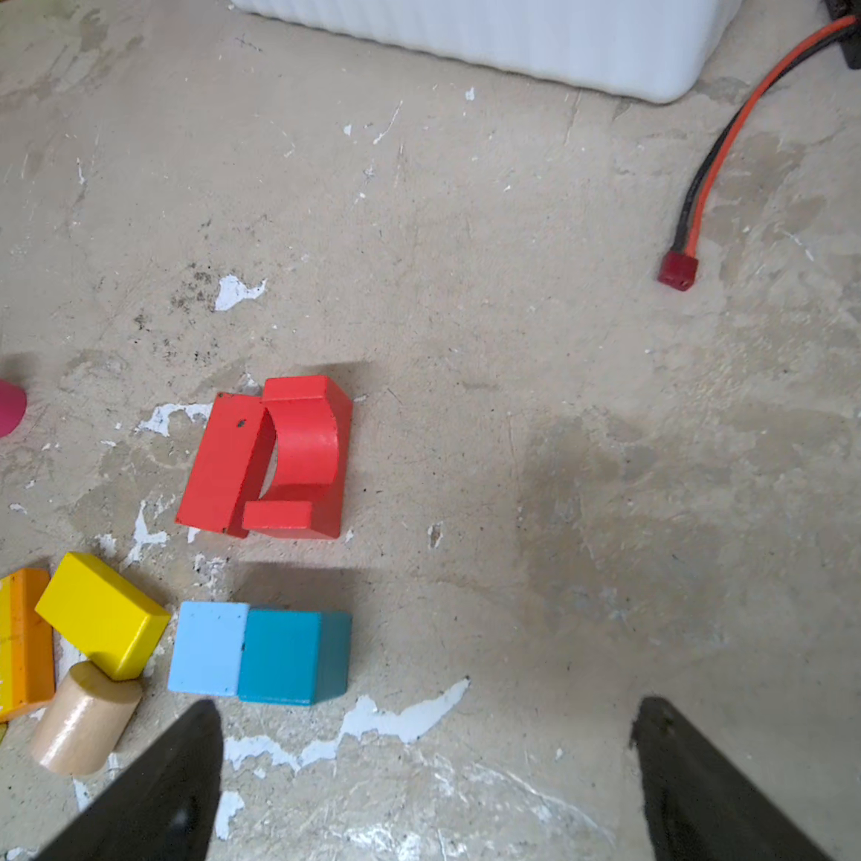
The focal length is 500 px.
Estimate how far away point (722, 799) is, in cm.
6.9
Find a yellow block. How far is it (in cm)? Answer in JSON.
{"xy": [102, 615], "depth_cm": 21.9}
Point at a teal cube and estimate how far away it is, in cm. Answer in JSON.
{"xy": [293, 656], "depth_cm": 17.7}
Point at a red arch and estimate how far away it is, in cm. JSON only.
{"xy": [307, 456], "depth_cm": 22.0}
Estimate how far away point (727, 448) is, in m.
0.190
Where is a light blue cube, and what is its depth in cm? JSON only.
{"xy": [207, 648], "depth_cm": 18.6}
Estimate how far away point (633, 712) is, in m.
0.172
